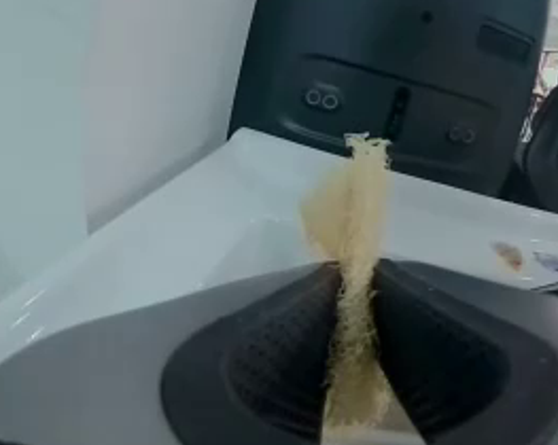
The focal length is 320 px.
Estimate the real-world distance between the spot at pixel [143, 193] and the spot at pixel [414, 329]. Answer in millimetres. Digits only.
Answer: 261
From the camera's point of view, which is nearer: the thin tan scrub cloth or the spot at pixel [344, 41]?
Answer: thin tan scrub cloth
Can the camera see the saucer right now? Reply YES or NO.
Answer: NO.
